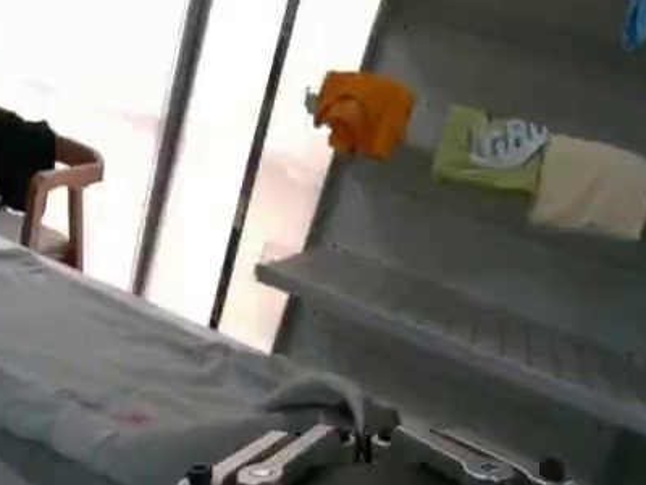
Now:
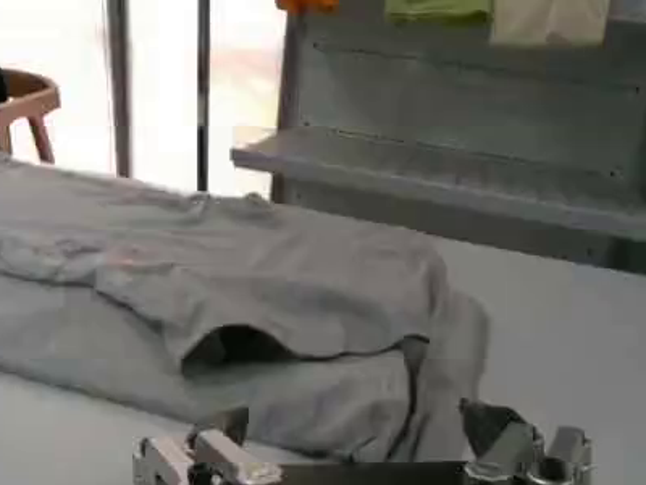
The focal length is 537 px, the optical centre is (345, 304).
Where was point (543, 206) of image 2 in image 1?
[560, 383]
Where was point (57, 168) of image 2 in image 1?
[82, 276]
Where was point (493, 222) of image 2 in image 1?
[504, 378]
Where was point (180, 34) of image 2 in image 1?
[231, 139]
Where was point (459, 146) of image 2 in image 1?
[481, 297]
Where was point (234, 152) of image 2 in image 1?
[259, 267]
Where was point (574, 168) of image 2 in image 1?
[591, 341]
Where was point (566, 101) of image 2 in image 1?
[591, 275]
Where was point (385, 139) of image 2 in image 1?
[409, 276]
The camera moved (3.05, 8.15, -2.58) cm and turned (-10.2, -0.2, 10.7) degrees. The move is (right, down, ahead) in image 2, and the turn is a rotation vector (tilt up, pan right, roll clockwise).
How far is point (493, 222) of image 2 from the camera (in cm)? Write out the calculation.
Match in image 1: (504, 378)
Lens distortion: small
Without the rotation = (504, 378) rotated by (10.2, 0.2, -10.7) degrees = (507, 252)
Shift in y = 252 - 222 = 30 px
Pixels from centre = 252 - 304 = -52 px
Depth = (focal length * move down - pixels from centre * move ahead) / shift = (537 * 8.15 - (-52) * (-2.58)) / 30 = (4376.55 - 134.16) / 30 = 4242.39 / 30 = 141.4 cm
